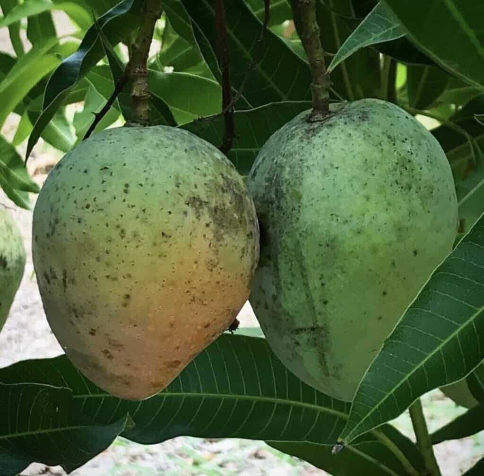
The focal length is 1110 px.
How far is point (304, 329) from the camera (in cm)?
43.4
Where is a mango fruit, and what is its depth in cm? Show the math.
Position in the image: (346, 237)
Endpoints: (310, 384), (378, 101)
Size in the image = √((378 − 310)² + (384 − 101)²) = 291 px
Real size ≈ 11.2 cm
Depth = focal length × real size ÷ size in the image = 1110 × 11.2 ÷ 291 = 42.7 cm
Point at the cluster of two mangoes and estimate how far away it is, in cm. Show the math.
Position in the image: (203, 241)
Endpoints: (38, 279), (456, 210)
Size in the image = √((456 − 38)² + (279 − 210)²) = 424 px
Real size ≈ 15.8 cm
Depth = focal length × real size ÷ size in the image = 1110 × 15.8 ÷ 424 = 41.4 cm
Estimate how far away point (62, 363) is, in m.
0.589
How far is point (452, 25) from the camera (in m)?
0.374
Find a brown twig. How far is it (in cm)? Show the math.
Position in the image: (107, 104)
Endpoints: (84, 139), (126, 67)
Size in the image = √((126 − 84)² + (139 − 67)²) = 83 px
Real size ≈ 3.4 cm
Depth = focal length × real size ÷ size in the image = 1110 × 3.4 ÷ 83 = 45.5 cm
